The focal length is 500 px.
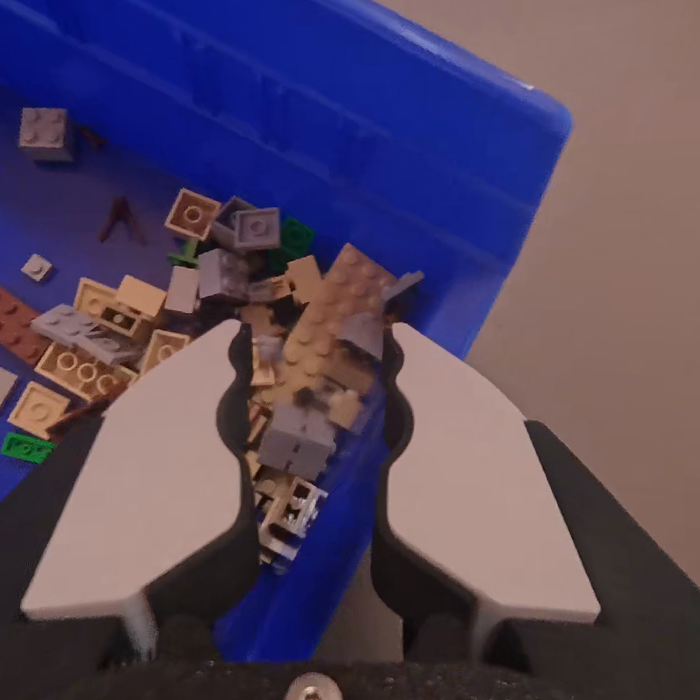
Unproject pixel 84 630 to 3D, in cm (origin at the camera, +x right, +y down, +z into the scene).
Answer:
(-3.2, 3.3, 5.6)

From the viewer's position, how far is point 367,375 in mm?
171

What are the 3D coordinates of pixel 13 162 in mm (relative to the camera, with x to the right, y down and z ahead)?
(-134, -74, 190)

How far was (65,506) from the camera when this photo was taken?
70 millimetres

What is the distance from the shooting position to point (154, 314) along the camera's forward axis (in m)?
0.17

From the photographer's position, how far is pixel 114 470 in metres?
0.08

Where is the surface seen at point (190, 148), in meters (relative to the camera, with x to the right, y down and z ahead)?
(-0.057, -0.070, 0.172)

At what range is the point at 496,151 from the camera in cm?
11.4

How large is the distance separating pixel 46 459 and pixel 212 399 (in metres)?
0.03

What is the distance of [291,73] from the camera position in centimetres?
12.2

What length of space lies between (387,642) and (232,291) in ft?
0.45

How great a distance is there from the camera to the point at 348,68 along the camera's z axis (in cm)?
11.3

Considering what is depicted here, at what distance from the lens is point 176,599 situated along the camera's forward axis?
0.206ft

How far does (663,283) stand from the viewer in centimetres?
20.9
